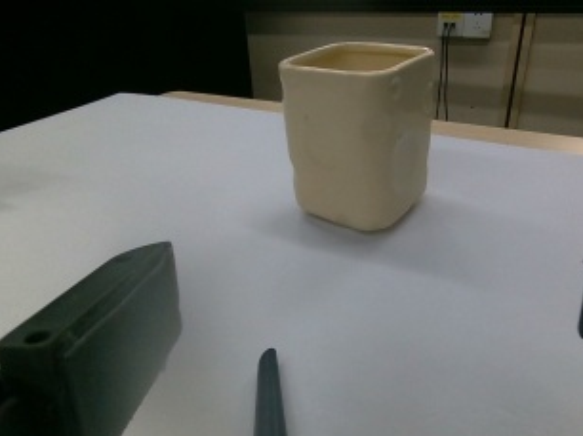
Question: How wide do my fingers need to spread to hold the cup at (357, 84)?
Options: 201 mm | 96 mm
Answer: 96 mm

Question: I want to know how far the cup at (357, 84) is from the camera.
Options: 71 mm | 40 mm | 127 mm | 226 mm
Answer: 226 mm

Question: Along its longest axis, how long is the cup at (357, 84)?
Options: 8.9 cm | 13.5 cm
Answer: 13.5 cm

